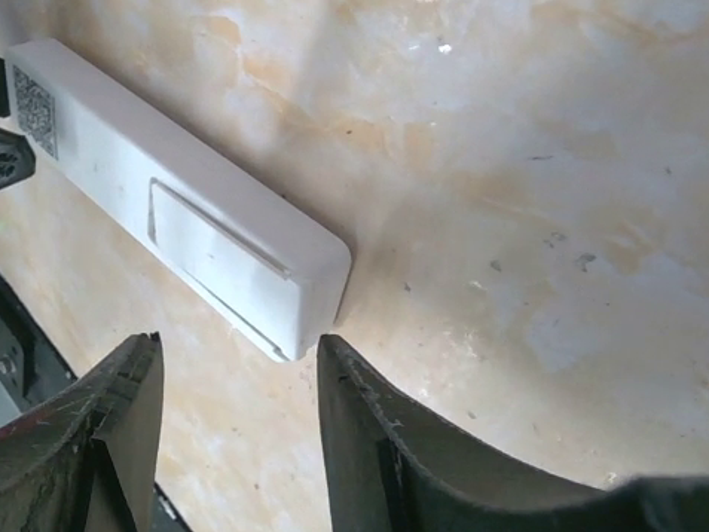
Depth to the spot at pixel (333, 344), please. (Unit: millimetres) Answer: 133
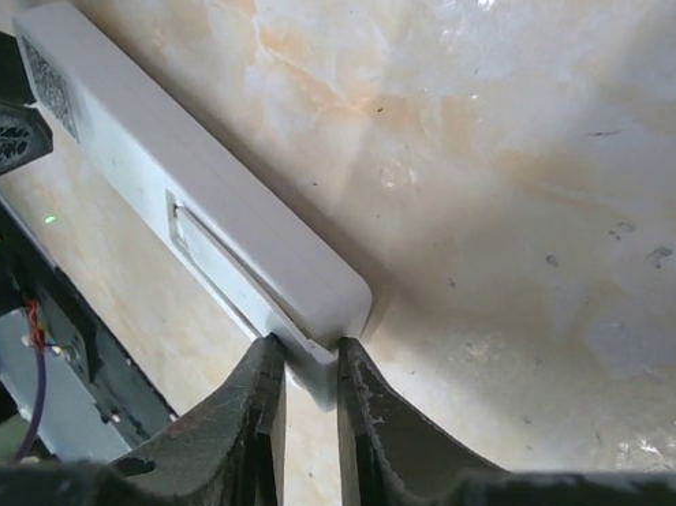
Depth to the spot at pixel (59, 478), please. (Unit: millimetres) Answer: 33
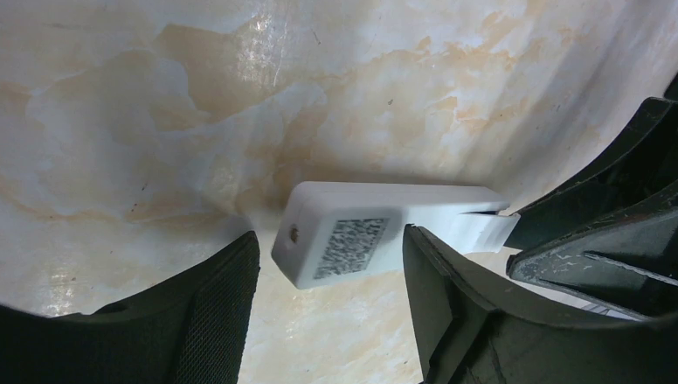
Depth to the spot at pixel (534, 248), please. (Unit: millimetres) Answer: 199
